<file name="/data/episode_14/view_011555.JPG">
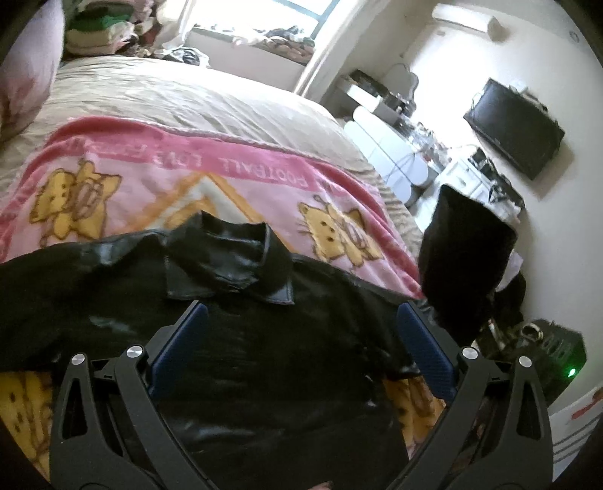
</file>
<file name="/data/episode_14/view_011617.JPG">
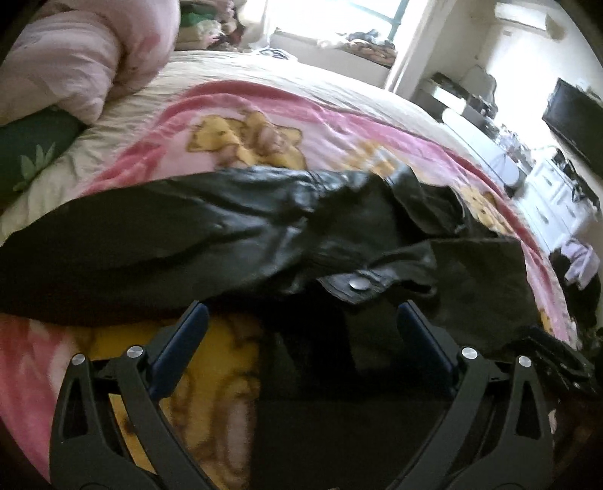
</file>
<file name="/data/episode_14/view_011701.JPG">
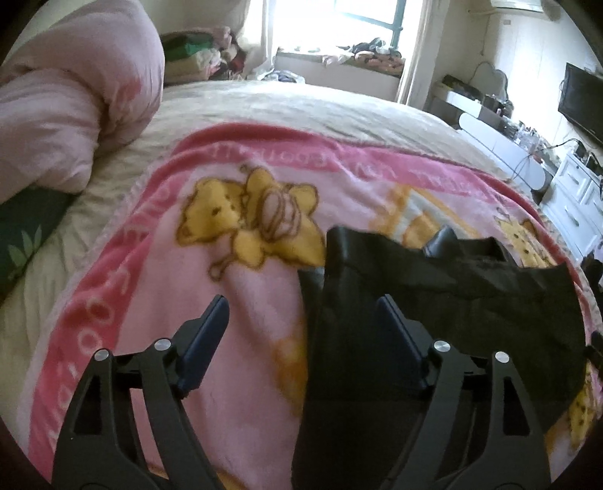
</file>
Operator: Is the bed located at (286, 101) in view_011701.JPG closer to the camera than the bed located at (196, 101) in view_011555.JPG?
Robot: No.
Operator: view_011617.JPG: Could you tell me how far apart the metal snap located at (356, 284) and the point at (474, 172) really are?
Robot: Approximately 28.2in.
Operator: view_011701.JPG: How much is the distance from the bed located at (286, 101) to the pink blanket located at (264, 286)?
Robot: Approximately 33.9in.
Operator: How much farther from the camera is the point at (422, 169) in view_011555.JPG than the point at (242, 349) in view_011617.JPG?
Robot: 48.8in.
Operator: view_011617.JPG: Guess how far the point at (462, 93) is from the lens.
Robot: Approximately 70.5in.
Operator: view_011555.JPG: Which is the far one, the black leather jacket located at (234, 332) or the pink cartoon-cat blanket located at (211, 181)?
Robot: The pink cartoon-cat blanket.
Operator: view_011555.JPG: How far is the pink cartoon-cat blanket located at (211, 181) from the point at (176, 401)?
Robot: Approximately 15.8in.
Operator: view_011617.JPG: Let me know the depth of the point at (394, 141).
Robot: Approximately 20.4in.
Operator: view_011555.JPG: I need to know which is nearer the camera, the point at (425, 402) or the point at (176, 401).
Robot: The point at (176, 401).
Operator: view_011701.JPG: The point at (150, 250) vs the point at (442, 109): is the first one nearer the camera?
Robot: Yes.
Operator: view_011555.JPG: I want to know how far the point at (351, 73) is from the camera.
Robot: Approximately 88.0in.
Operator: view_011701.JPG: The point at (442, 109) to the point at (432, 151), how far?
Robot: Approximately 87.4in.
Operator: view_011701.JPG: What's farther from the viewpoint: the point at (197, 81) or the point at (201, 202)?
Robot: The point at (197, 81).
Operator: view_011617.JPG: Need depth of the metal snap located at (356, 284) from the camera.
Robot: Approximately 6.4in.
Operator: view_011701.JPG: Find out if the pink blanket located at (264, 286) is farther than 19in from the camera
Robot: No.
